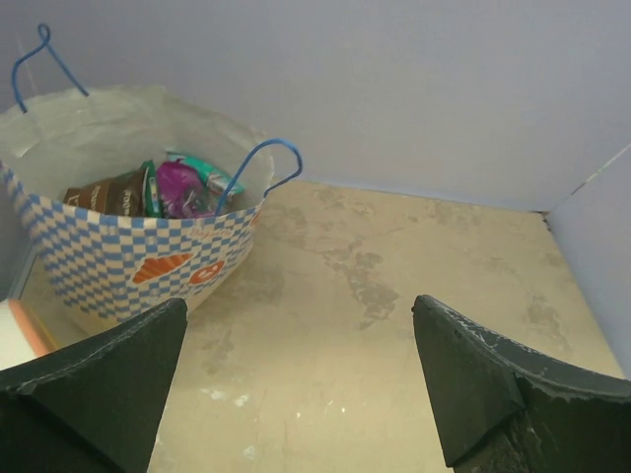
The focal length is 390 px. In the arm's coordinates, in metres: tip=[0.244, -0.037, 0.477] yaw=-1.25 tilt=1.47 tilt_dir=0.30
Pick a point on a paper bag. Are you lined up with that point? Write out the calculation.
Paper bag: at (118, 255)
Going straight down, the gripper lands at: (214, 459)
Error right in the image ≈ -0.136 m
Error up in the image ≈ 0.153 m
Image right, in the arm's axes = (cos(yaw), sin(yaw)) = (cos(-1.25), sin(-1.25)) = (0.315, -0.949)
Image up, in the arm's axes = (-sin(yaw), cos(yaw)) = (0.949, 0.315)
Move = error right × image right + error up × image up = -0.136 × (0.315, -0.949) + 0.153 × (0.949, 0.315) = (0.102, 0.177) m
New position = tip + move = (0.244, -0.037) + (0.102, 0.177) = (0.346, 0.140) m
Distance to move = √(0.102² + 0.177²) = 0.204 m
Lined up (within 0.02 m)? 0.204 ≥ 0.02, so no
